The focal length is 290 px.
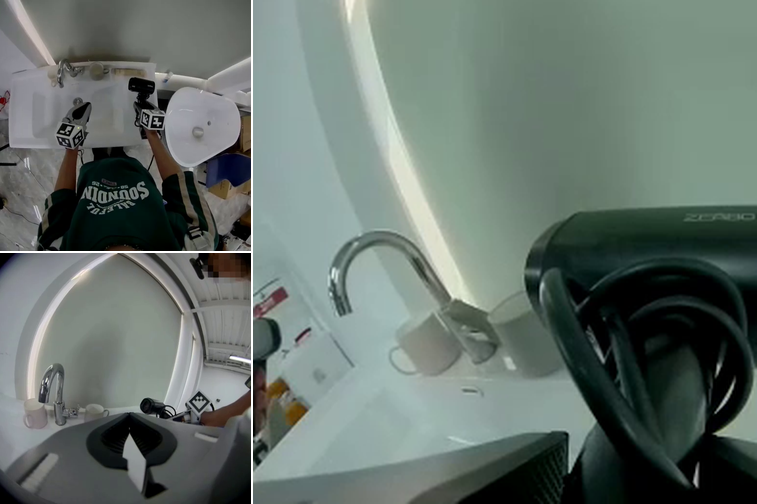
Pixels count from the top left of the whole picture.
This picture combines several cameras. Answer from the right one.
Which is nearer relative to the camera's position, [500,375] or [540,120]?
[500,375]

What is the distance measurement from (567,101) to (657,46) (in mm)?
159

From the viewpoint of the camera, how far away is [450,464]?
0.075m

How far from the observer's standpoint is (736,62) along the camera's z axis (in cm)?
27.2

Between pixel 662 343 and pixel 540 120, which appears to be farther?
pixel 540 120

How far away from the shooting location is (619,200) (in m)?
0.448

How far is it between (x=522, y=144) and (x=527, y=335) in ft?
1.107

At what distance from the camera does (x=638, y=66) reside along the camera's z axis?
359 mm

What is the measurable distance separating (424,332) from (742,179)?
21.87 inches

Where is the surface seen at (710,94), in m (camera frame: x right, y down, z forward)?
(0.250, -0.229, 0.309)

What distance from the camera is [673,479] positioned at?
0.059 metres

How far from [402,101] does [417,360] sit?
553mm

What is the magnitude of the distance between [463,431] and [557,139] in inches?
21.50

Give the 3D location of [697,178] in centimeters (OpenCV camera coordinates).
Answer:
(26.6, -12.0, 35.6)

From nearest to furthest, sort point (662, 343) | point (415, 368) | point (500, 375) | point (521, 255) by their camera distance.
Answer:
1. point (662, 343)
2. point (500, 375)
3. point (415, 368)
4. point (521, 255)

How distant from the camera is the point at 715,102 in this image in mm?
307

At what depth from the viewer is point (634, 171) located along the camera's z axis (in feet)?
1.363

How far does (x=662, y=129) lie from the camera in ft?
1.209

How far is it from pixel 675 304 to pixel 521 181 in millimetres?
491

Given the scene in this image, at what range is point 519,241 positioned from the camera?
614mm

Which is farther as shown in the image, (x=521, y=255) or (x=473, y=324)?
(x=521, y=255)

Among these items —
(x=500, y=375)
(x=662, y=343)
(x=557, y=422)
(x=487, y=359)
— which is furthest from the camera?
(x=487, y=359)

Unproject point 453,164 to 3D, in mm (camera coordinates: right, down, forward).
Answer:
(-111, -180, 648)
